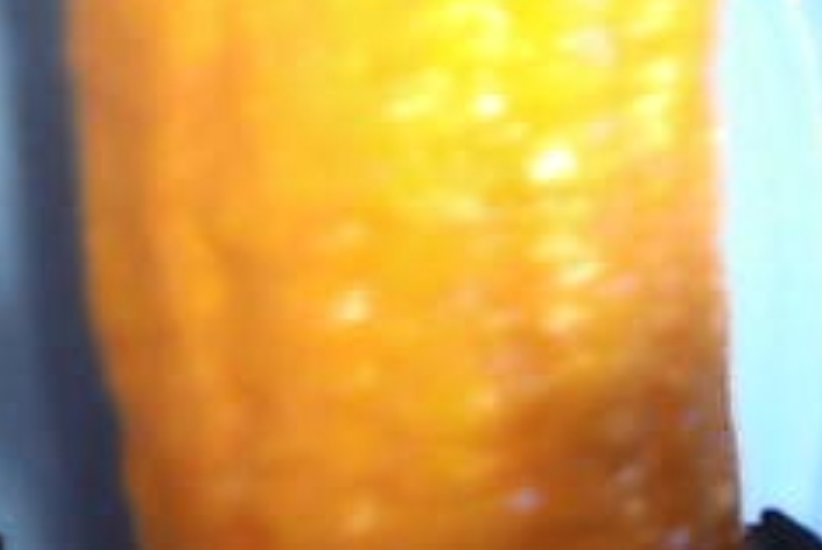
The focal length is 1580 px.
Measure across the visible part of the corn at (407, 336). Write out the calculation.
Real size ≈ 4.6 cm
Opposite edges: (99, 352), (724, 320)
Size in pixels = √((724 - 99)² + (352 - 320)²) = 626 px
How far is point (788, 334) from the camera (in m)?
0.179
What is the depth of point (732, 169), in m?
0.177
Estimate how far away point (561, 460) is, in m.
0.105
